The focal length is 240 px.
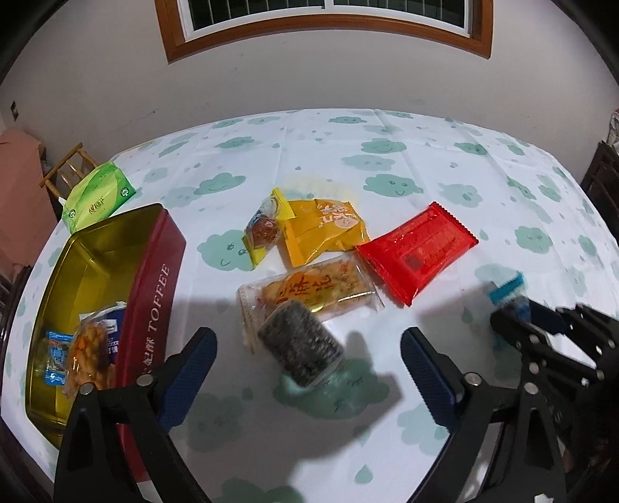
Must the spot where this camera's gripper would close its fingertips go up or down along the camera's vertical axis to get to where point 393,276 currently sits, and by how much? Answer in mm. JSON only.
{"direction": "up", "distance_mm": 25}

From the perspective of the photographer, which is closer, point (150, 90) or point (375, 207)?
point (375, 207)

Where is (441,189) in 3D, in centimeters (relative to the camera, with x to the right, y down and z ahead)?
(15.8, -8.7, 24.3)

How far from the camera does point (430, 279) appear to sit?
0.17m

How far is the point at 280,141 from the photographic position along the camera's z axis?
1.091 feet

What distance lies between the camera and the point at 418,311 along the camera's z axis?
163mm

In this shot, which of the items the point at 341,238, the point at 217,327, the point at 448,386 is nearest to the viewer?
the point at 448,386

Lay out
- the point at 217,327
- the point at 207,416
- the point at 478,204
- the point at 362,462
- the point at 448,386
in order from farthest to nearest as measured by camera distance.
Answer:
the point at 478,204, the point at 217,327, the point at 207,416, the point at 362,462, the point at 448,386

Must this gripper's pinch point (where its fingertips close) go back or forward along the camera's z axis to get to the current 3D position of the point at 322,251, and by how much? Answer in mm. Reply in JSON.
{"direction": "forward", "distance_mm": 55}

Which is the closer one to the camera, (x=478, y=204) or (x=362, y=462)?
(x=362, y=462)

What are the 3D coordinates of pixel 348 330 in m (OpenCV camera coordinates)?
(0.028, 0.047, 0.160)

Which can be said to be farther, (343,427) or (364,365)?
(364,365)

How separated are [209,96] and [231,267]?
113.5 centimetres

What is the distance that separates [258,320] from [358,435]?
107mm

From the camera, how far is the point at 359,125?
1.161ft

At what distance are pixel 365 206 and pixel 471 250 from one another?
0.12 meters

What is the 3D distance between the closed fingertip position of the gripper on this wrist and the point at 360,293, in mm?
46

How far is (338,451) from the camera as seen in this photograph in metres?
0.11

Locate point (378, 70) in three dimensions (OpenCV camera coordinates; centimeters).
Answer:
(31.2, -85.4, 76.5)

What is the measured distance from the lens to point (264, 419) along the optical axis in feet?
0.42

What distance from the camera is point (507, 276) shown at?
169mm

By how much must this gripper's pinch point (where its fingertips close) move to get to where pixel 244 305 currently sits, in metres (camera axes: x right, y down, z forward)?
(-0.049, -0.002, 0.047)

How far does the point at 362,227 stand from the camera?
0.645 ft

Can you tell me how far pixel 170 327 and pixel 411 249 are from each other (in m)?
0.21

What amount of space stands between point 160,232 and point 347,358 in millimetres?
178

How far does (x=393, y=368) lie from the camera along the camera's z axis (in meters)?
0.14

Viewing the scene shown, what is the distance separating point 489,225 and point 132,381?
0.35 m
